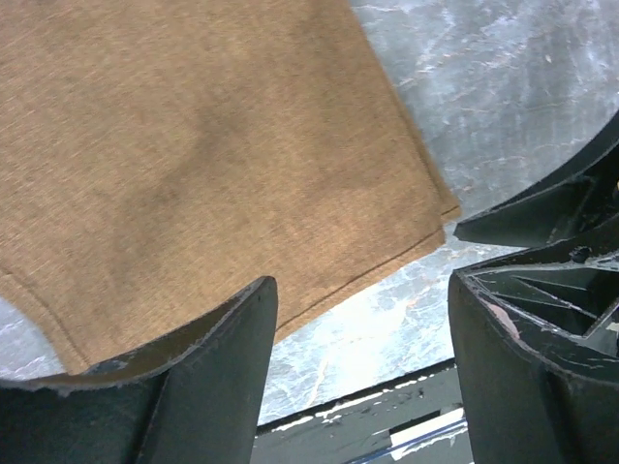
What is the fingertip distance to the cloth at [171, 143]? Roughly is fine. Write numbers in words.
Fifteen centimetres
